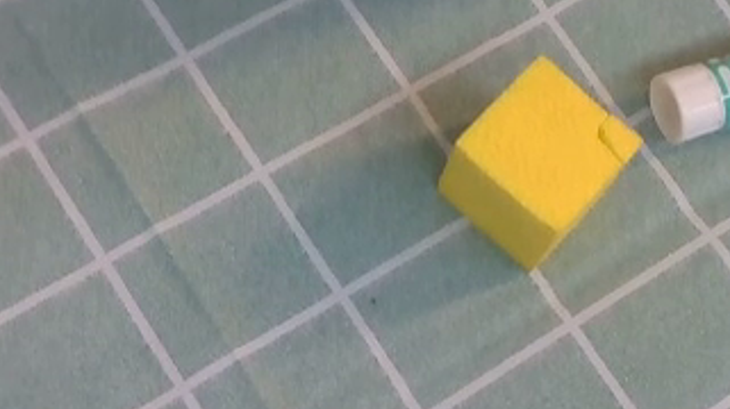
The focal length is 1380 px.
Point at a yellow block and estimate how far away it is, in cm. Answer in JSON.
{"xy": [544, 148], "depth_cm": 35.0}
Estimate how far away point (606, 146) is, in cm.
35.2
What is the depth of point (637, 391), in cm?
37.0
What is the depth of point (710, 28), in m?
0.409
